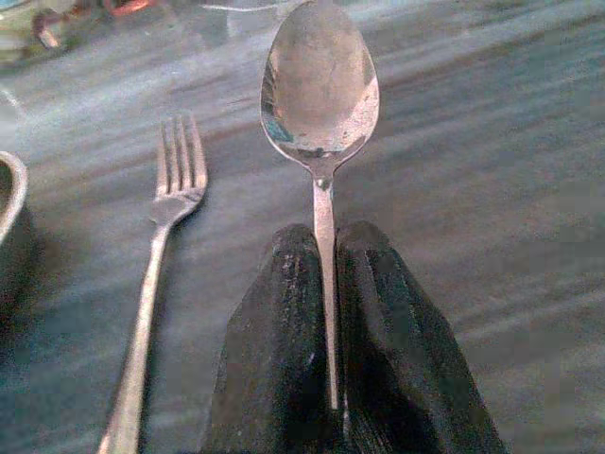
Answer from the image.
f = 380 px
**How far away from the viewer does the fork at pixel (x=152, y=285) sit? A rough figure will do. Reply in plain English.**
The fork at pixel (x=152, y=285) lies at roughly 127 millimetres from the camera.

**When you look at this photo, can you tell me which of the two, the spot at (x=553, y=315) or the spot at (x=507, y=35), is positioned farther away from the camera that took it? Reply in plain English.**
Of the two, the spot at (x=553, y=315) and the spot at (x=507, y=35), the farther is the spot at (x=507, y=35).

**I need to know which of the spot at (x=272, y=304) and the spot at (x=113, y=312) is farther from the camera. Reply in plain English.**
Comparing the spot at (x=113, y=312) and the spot at (x=272, y=304), the more distant object is the spot at (x=113, y=312).

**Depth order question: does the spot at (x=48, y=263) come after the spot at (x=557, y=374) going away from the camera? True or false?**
true

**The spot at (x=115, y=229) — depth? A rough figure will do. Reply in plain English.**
The image puts the spot at (x=115, y=229) at a depth of 156 millimetres.

